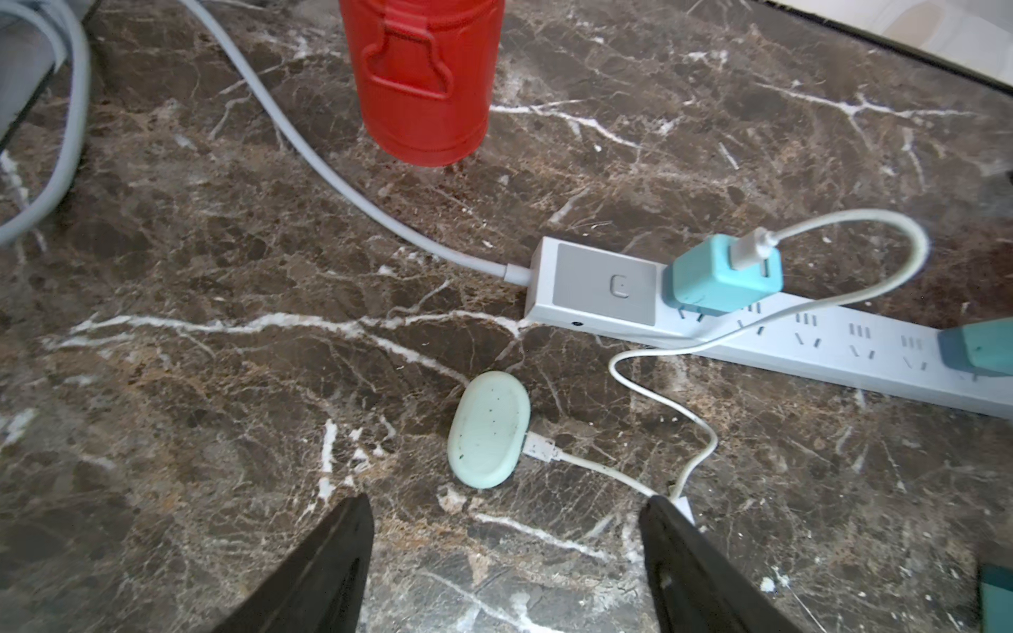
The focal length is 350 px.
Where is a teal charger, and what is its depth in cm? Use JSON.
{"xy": [705, 284], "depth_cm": 18.5}
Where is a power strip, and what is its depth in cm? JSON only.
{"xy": [592, 291], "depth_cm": 21.2}
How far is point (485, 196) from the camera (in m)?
0.25
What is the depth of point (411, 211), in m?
0.24
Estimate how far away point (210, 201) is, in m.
0.22
